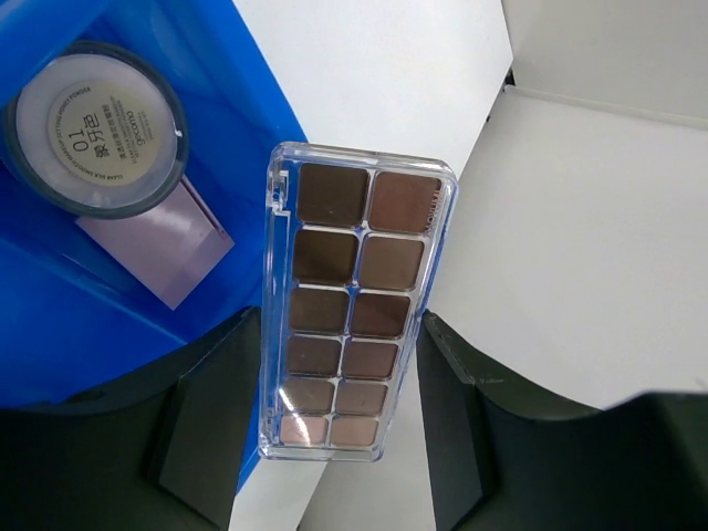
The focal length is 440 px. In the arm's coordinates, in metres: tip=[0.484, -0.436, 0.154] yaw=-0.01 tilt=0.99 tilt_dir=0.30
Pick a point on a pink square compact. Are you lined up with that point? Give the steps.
Pink square compact: pixel (166, 249)
Where the gripper would land, going straight down: (148, 225)
Offset right in the picture ≈ 0.006 m
Offset up in the picture ≈ -0.016 m
Picture right, in the arm's axes = (cos(yaw), sin(yaw)) = (cos(-0.01), sin(-0.01)) = (1.000, -0.010)
Picture up, in the arm's axes = (-sin(yaw), cos(yaw)) = (0.010, 1.000)
Move = offset right × picture right + offset up × picture up = 0.006 × (1.000, -0.010) + (-0.016) × (0.010, 1.000) = (0.006, -0.016) m
Goal = tip + move = (0.484, -0.436) + (0.006, -0.016) = (0.490, -0.452) m
Distance to move = √(0.006² + (-0.016)²) = 0.017 m
Lined up (within 0.02 m)? 0.017 < 0.02, so yes
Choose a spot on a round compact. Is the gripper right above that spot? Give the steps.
Round compact: pixel (94, 124)
Where the gripper would land, going straight down: (148, 225)
Offset right in the picture ≈ -0.018 m
Offset up in the picture ≈ 0.055 m
Picture right, in the arm's axes = (cos(yaw), sin(yaw)) = (cos(-0.01), sin(-0.01)) = (1.000, -0.010)
Picture up, in the arm's axes = (-sin(yaw), cos(yaw)) = (0.010, 1.000)
Move = offset right × picture right + offset up × picture up = -0.018 × (1.000, -0.010) + 0.055 × (0.010, 1.000) = (-0.017, 0.055) m
Goal = tip + move = (0.484, -0.436) + (-0.017, 0.055) = (0.467, -0.381) m
Distance to move = √((-0.017)² + 0.055²) = 0.058 m
Lined up (within 0.02 m)? 0.058 ≥ 0.02, so no
